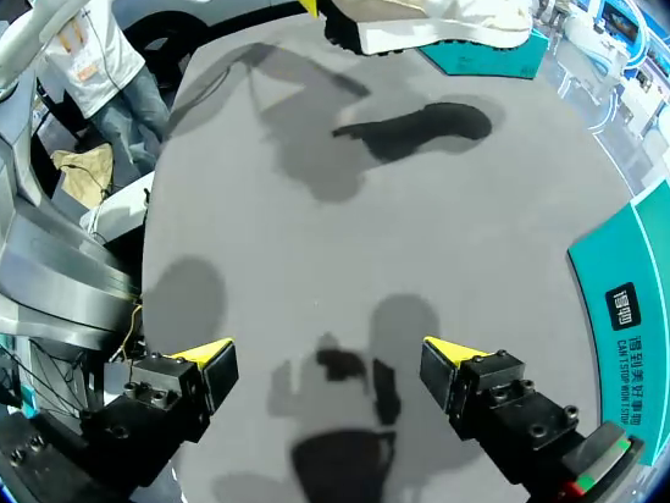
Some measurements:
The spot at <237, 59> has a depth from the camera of 20.8 inches.
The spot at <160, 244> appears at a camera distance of 13.0 inches.
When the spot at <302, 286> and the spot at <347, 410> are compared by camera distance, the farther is the spot at <302, 286>.
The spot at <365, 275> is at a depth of 11.2 inches.
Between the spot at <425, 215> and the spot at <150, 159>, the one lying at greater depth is the spot at <150, 159>.
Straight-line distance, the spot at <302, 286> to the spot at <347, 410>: 5.8 inches.
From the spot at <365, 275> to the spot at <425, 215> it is 4.2 inches.
